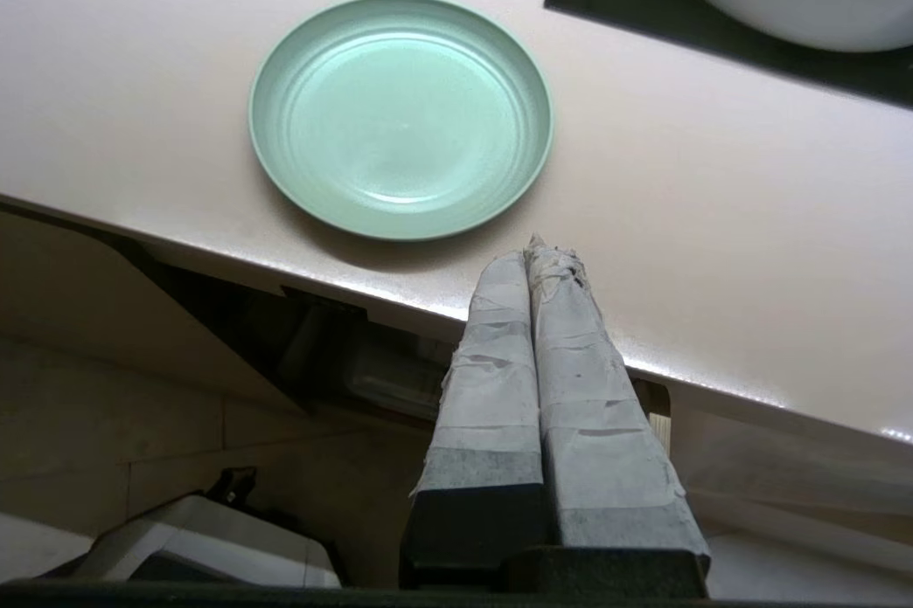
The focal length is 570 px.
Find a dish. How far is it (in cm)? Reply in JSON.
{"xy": [401, 114], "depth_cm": 41.1}
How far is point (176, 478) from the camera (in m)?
1.17
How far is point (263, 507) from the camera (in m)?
1.17
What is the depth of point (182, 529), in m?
0.91
